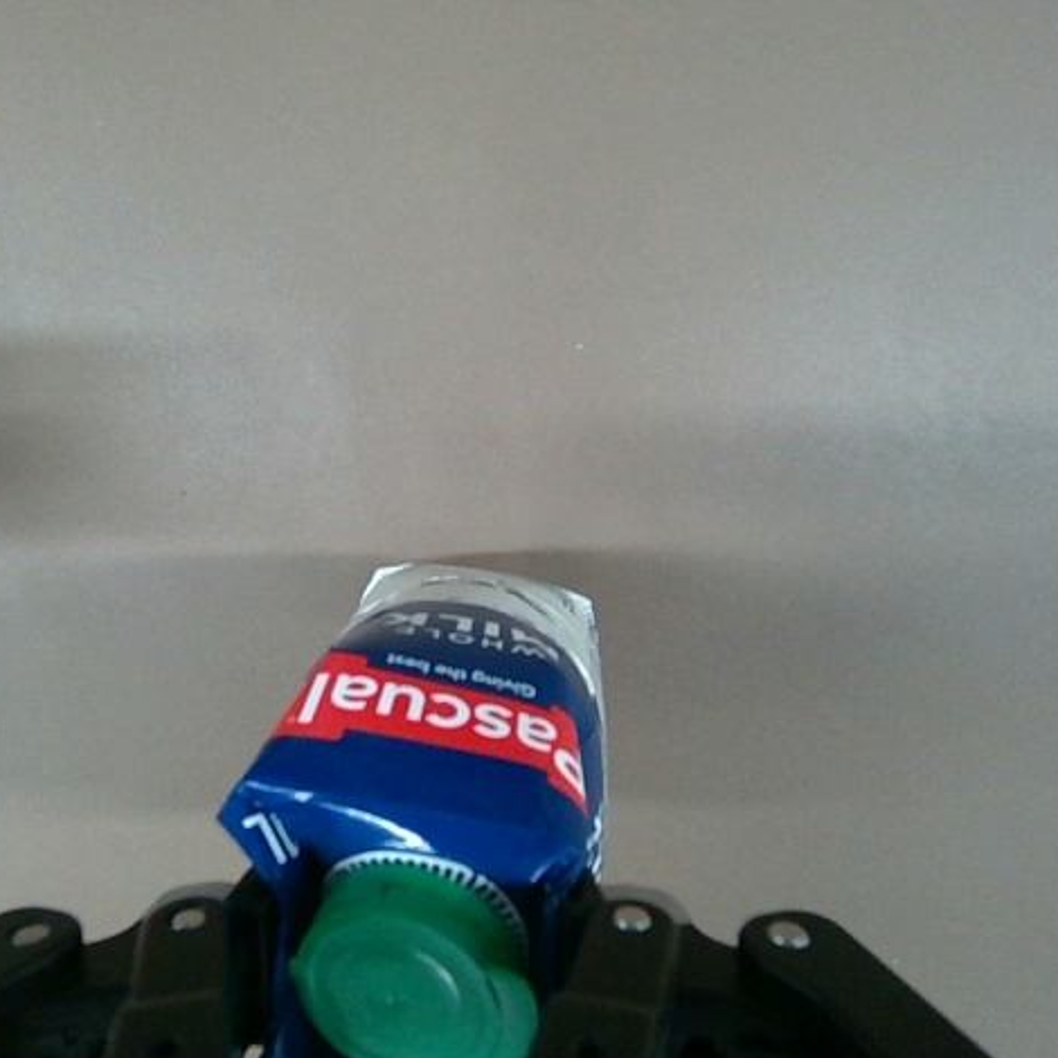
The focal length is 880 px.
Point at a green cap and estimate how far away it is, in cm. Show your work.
Location: (408, 966)
Edges: (293, 972), (518, 972)
Size in pixels = 518 - 293 = 225 px
Physical size ≈ 3.2 cm
Distance = focal length · physical size / size in pixels = 880 · 3.2 / 225 = 12.5 cm
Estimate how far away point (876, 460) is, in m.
0.34
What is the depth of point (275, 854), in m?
0.13
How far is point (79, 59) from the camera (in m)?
0.31
